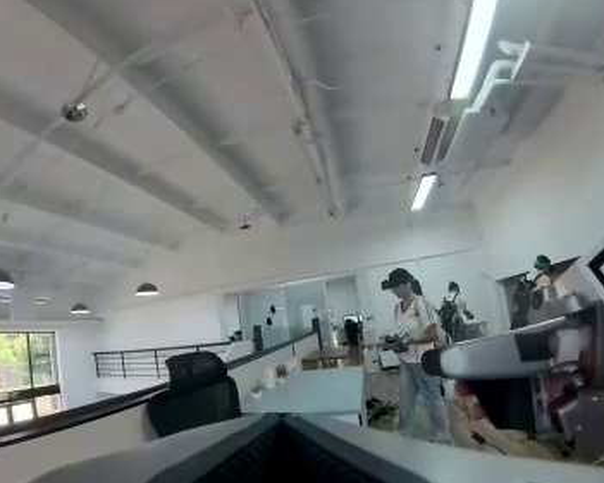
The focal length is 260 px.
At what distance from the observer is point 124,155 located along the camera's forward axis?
132.38 inches

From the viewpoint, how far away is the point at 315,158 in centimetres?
367.6

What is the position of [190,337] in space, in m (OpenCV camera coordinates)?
(-2.534, 2.116, 5.250)

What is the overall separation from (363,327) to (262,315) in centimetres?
234.2

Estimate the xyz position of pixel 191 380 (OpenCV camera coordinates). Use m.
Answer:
(-0.505, 0.624, 1.007)

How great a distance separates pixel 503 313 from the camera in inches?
190.28

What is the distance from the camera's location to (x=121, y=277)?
5659 millimetres

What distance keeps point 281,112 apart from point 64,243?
539.3 centimetres

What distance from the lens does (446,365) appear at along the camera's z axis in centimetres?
15.6

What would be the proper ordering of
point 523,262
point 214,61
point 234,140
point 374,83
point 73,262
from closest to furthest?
point 214,61
point 374,83
point 234,140
point 523,262
point 73,262

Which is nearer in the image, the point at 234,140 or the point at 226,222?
the point at 234,140

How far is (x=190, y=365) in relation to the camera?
3.421 ft

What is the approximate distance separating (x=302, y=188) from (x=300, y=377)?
3.80 m

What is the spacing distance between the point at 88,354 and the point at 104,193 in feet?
13.13

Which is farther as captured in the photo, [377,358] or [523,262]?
[377,358]

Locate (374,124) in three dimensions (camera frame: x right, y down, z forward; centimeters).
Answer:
(96.7, -159.4, 344.4)

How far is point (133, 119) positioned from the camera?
9.208 feet

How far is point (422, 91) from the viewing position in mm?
2849

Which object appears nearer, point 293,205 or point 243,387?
point 243,387

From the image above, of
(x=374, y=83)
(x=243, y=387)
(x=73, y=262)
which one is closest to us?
(x=243, y=387)

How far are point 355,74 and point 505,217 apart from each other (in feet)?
12.42

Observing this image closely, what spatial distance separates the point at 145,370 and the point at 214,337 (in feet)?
6.01

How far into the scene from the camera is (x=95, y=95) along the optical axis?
2277 mm
